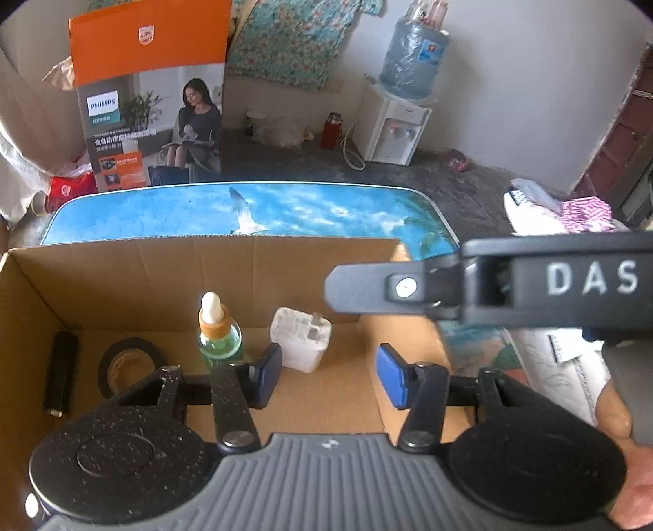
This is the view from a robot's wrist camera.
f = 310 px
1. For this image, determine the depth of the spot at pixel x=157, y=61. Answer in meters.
0.550
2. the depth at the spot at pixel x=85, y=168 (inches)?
32.4
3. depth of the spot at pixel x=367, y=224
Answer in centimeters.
40.9
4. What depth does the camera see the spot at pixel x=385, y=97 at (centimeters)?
121.8
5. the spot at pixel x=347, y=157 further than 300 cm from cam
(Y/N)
N
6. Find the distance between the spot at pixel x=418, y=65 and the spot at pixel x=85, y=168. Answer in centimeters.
145.1
